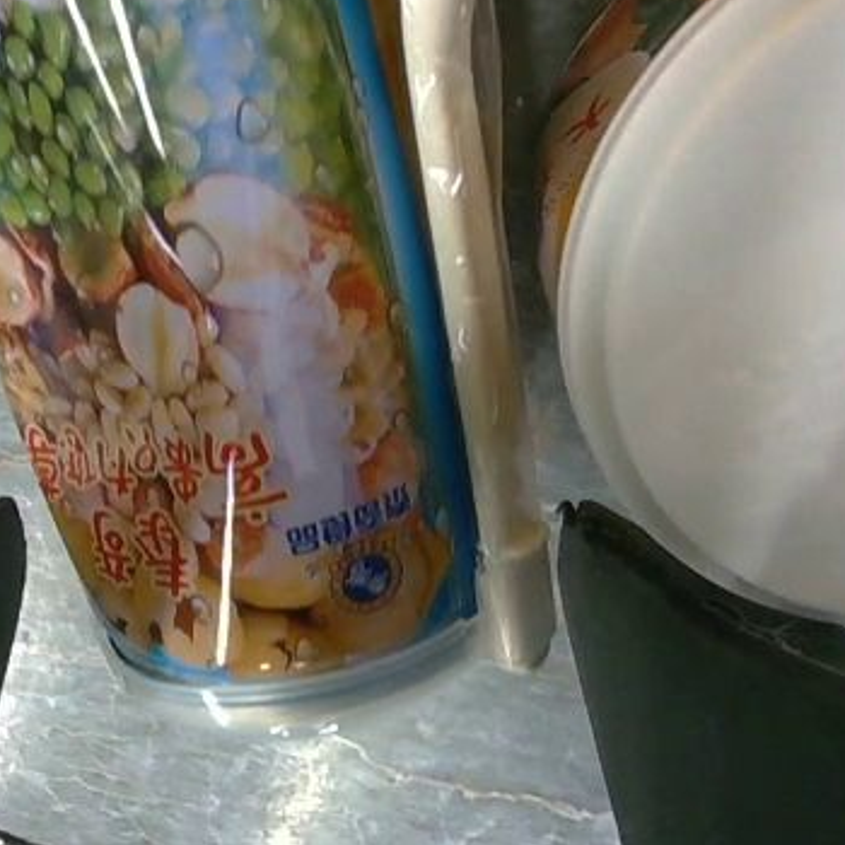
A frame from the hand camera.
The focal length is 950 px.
**Estimate the left/right move needed to align the gripper with the tall can at pixel (131, 27). Answer in mm.**
Left by 13 millimetres.

